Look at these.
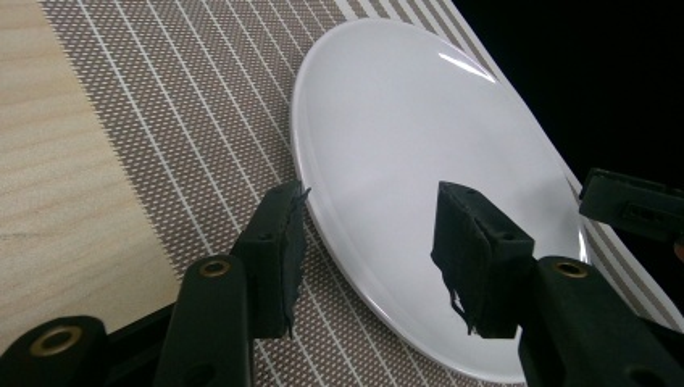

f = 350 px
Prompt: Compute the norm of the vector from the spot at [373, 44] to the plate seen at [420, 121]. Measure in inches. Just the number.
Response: 2.0

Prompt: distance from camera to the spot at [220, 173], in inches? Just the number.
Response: 5.4

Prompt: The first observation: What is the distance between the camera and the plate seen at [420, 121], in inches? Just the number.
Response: 8.1

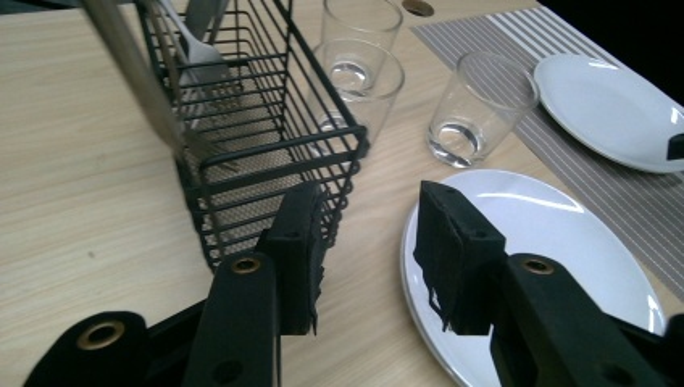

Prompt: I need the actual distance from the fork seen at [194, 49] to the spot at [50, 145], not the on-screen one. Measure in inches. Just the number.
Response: 5.9

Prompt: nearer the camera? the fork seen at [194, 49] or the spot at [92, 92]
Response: fork seen at [194, 49]

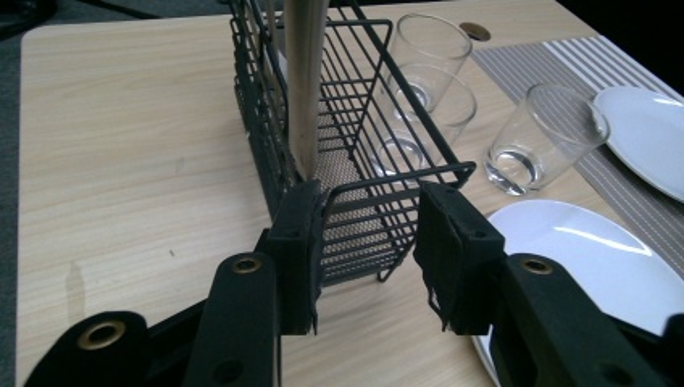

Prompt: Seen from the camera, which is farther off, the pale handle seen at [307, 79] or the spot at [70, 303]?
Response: spot at [70, 303]

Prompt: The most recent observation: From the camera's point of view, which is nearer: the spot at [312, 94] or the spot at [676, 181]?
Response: spot at [312, 94]

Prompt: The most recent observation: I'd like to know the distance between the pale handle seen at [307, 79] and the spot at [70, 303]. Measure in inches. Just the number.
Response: 9.2

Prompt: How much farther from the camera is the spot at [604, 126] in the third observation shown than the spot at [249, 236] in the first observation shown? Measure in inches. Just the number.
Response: 8.7

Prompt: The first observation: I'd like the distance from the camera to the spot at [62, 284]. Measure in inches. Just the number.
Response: 3.9

